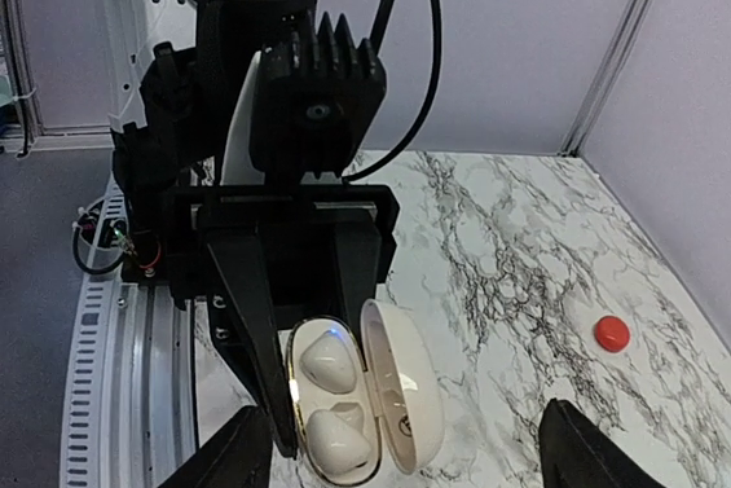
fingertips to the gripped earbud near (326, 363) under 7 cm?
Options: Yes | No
Yes

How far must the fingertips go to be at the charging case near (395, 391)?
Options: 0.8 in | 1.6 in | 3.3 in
0.8 in

